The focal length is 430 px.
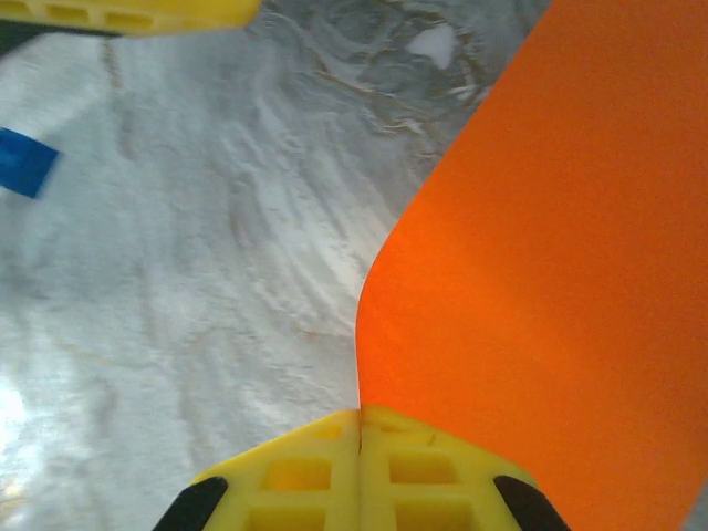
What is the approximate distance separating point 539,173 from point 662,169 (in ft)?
0.11

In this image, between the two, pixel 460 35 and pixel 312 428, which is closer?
pixel 312 428

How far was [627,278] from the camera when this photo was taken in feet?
0.41

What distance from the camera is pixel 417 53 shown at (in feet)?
0.58

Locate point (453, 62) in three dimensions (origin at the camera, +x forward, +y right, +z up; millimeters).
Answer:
(171, 39, 81)

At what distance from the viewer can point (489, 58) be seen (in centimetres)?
16.6

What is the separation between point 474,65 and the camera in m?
0.17

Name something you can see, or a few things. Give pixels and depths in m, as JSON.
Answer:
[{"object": "paper", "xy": [553, 278], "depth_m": 0.131}]

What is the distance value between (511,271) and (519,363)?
0.093 feet

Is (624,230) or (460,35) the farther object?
(460,35)

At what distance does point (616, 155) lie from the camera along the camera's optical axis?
13.3cm

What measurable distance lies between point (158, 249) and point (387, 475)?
0.18 meters

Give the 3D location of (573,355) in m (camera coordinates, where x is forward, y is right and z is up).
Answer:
(0.124, 0.063, -0.026)

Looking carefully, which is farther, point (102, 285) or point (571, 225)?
point (102, 285)

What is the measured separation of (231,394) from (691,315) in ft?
0.51

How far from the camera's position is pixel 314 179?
0.596ft

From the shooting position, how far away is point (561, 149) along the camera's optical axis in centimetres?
14.1

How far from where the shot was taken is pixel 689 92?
5.12 inches
